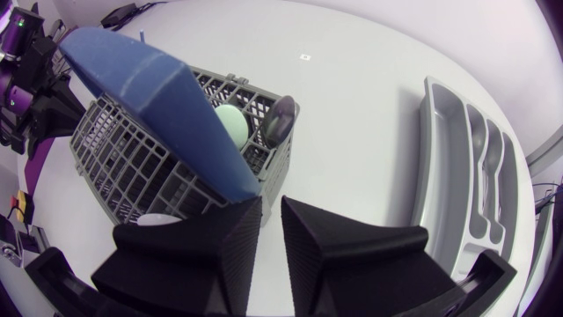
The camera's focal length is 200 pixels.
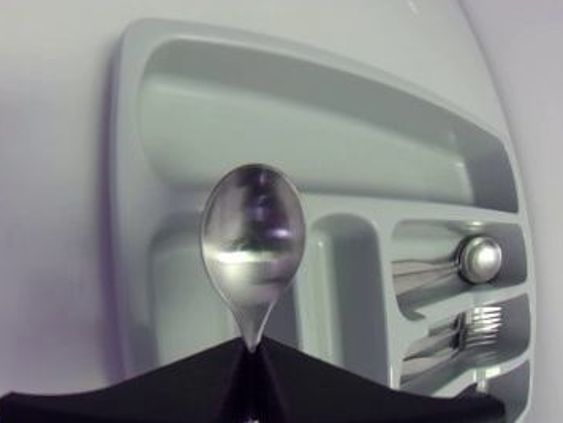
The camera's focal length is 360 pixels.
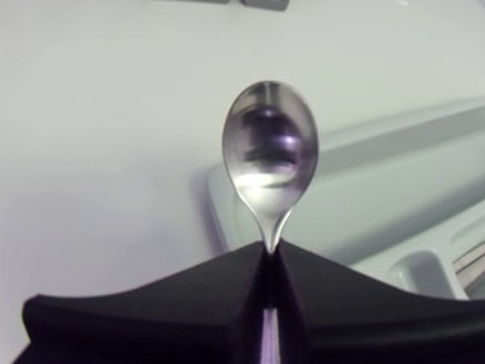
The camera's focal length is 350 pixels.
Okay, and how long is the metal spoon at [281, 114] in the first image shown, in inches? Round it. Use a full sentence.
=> The actual length of the metal spoon at [281, 114] in the first image shown is close to 1 inch.
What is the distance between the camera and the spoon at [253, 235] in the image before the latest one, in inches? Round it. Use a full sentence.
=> In camera coordinates, the spoon at [253, 235] in the image before the latest one has a depth of 4 inches.
